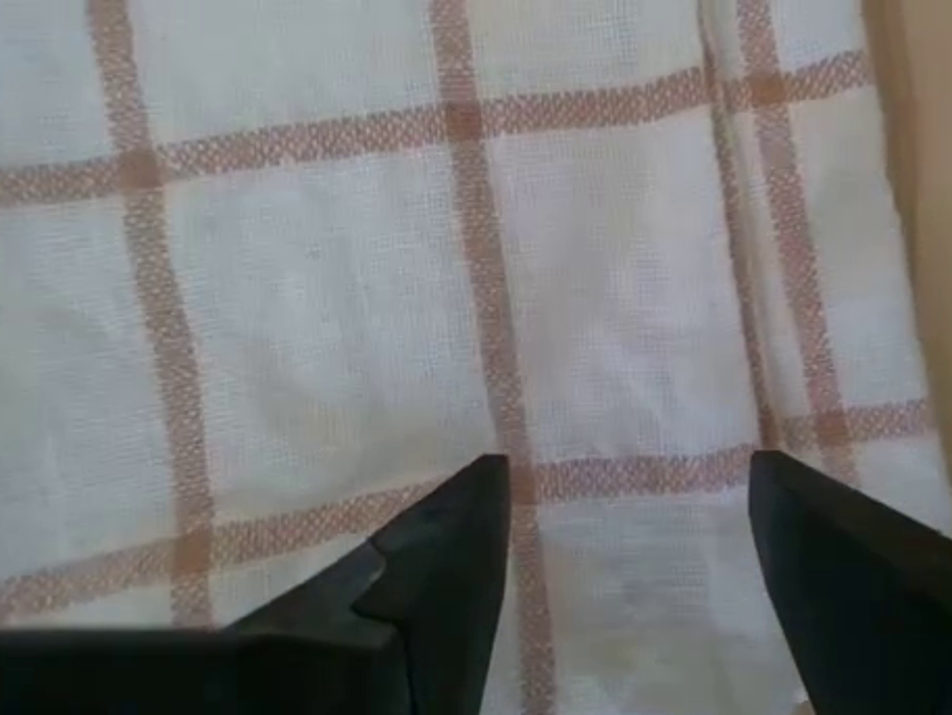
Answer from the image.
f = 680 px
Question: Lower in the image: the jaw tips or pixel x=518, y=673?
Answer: pixel x=518, y=673

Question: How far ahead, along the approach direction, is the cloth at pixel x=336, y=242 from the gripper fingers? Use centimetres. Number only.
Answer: 2.4

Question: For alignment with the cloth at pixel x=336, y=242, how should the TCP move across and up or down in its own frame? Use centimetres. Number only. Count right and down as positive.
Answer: (-5.2, -3.6)

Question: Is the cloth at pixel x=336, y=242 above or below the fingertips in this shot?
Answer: above

